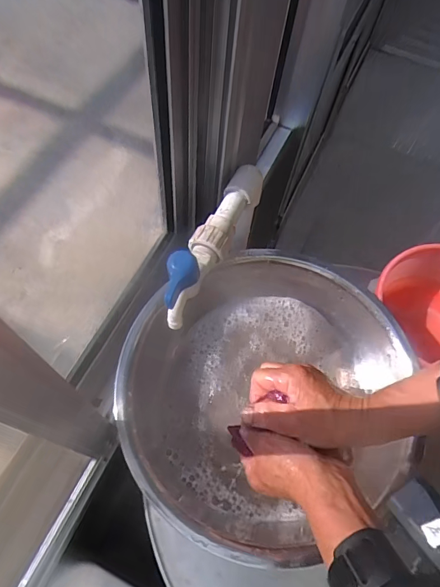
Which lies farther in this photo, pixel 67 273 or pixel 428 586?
pixel 67 273

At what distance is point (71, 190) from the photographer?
59.93 inches

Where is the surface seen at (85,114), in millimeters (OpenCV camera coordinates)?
(-570, -761, 1692)

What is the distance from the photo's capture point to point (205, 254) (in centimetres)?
40.6

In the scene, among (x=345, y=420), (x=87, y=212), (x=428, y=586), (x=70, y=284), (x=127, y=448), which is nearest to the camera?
(x=428, y=586)

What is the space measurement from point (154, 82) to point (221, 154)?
0.128 m

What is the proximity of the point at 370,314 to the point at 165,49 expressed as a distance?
1.193 feet

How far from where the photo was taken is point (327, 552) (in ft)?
0.941

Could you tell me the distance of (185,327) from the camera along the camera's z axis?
20.82 inches

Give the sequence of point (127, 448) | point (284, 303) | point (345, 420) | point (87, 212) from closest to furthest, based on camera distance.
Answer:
point (345, 420)
point (127, 448)
point (284, 303)
point (87, 212)

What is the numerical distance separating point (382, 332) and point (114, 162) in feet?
4.526

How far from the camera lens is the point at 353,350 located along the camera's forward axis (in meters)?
0.522

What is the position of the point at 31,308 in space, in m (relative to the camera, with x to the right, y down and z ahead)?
(-0.583, 0.047, 1.228)

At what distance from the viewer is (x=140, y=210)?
1422 mm

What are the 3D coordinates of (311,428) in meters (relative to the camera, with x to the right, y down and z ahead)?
(0.081, 0.119, 0.353)

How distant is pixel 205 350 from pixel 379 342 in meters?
0.218

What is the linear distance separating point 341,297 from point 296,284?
0.196 feet

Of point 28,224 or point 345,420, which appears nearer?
point 345,420

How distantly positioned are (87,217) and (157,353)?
110.4cm

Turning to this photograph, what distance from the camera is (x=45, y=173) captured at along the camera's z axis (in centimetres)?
153.7

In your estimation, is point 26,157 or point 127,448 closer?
point 127,448

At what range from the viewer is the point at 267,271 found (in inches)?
20.46

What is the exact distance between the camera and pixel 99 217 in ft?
4.816
